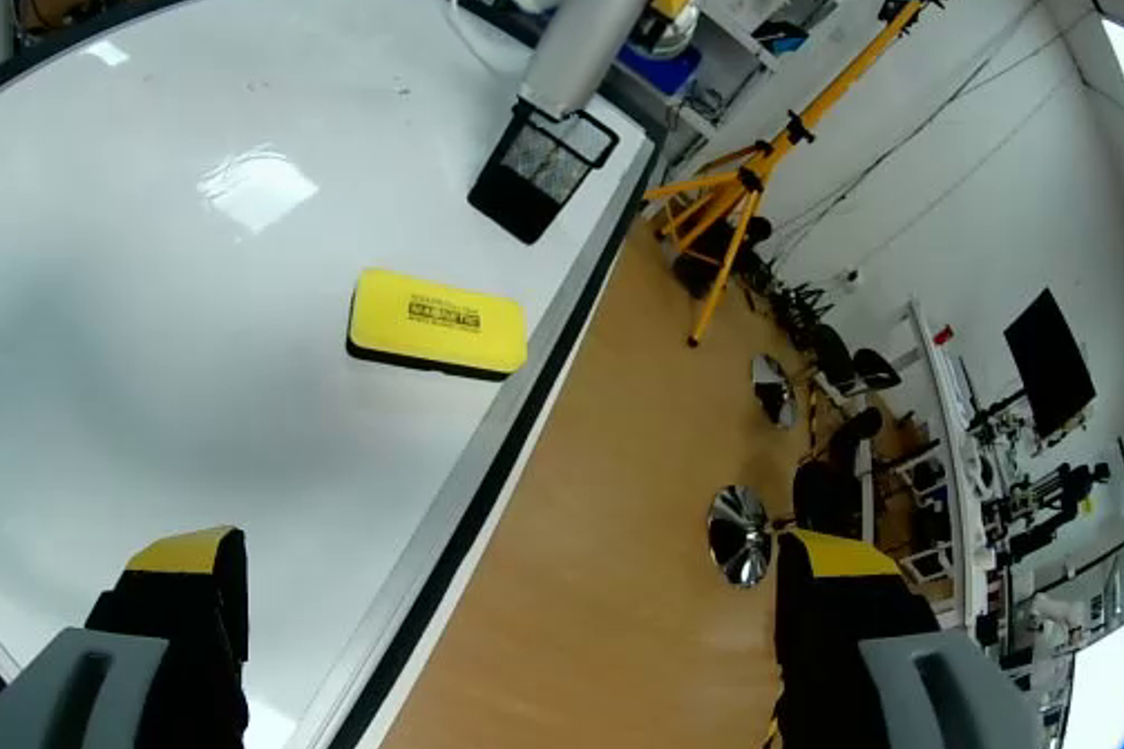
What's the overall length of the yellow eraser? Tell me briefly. Probably 10.8 centimetres.
